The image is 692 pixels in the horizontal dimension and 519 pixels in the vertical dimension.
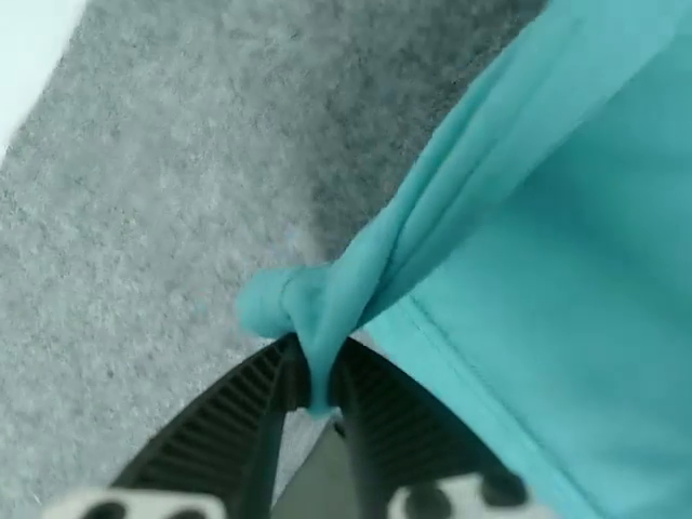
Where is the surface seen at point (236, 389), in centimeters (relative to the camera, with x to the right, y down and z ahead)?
(-2.1, 2.9, 10.5)

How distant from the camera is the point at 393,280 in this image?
120mm

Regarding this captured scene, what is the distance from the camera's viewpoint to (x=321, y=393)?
123mm

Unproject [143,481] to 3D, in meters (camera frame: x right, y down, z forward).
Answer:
(-0.031, 0.037, 0.080)

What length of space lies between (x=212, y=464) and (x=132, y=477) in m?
0.013

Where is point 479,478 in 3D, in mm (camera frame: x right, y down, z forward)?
(23, 36, 79)

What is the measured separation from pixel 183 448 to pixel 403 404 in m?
0.043

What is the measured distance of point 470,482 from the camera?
77 millimetres

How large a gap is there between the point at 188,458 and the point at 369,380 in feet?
0.139

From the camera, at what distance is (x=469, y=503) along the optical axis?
73 mm

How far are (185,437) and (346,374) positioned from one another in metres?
0.039

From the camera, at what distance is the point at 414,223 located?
11.6 cm

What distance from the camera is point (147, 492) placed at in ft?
0.256

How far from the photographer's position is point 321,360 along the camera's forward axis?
0.395ft

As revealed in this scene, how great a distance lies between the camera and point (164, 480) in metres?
0.081

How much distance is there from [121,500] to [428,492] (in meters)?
0.045

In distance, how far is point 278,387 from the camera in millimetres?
110
